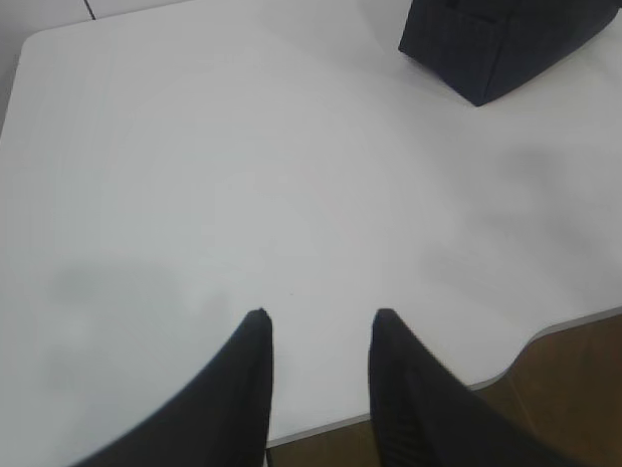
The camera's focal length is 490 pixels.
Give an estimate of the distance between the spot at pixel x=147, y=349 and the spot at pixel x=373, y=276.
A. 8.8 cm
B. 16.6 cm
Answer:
B
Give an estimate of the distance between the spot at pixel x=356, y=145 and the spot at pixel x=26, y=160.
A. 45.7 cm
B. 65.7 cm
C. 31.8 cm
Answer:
C
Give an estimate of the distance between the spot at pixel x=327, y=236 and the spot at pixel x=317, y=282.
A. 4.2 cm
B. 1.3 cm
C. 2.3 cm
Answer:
A
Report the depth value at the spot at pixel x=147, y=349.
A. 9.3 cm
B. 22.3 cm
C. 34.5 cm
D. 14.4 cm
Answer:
C
